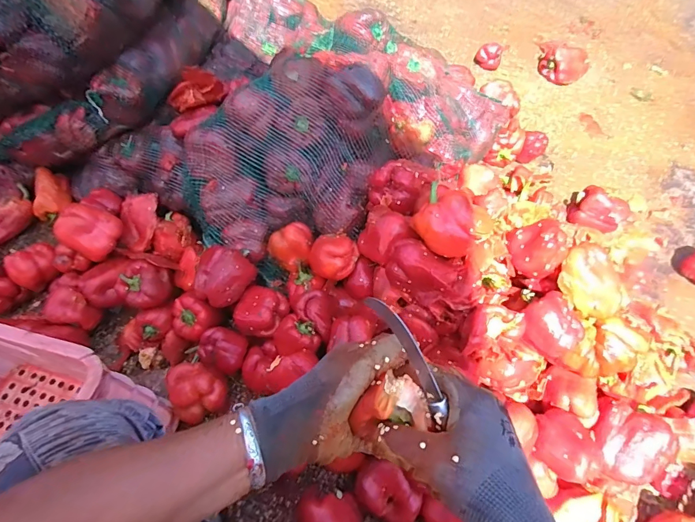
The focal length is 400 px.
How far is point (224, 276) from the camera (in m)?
0.681
